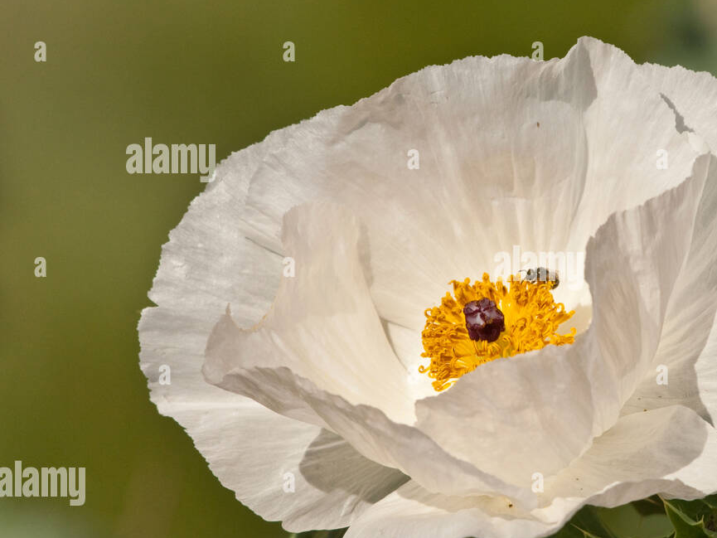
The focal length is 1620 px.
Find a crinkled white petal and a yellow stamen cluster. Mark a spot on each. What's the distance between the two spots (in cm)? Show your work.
Crinkled white petal: pixel (480, 168), depth ≈ 21.4 cm
Yellow stamen cluster: pixel (512, 341), depth ≈ 21.9 cm
Difference in the image plane ≈ 2.3 cm
Depth difference = 21.9 − 21.4 = 0.5 cm
Total distance = √(difference in the image plane² + depth difference²) = √(2.3² + 0.5²) = 2.4 cm
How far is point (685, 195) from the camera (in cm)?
19.1
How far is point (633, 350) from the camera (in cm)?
19.0
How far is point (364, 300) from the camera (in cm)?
21.6
